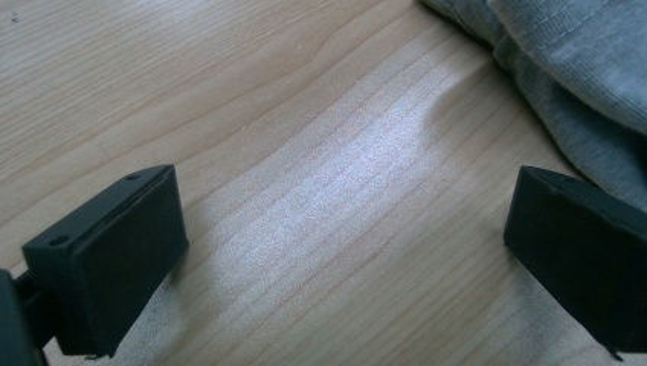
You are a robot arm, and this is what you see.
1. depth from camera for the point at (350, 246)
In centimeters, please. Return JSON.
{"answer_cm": 9.8}
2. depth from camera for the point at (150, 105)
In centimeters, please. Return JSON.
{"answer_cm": 11.5}
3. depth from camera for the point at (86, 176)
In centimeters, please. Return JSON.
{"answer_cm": 10.5}
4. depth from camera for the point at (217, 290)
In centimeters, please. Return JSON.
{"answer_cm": 9.3}
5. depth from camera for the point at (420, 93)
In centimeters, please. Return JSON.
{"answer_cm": 11.8}
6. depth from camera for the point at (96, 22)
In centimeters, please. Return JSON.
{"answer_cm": 13.0}
